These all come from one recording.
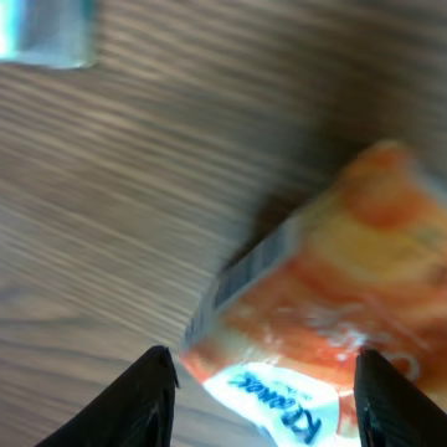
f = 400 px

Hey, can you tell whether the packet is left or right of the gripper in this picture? Right
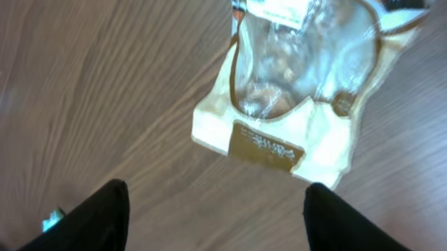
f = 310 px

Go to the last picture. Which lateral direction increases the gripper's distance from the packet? Left
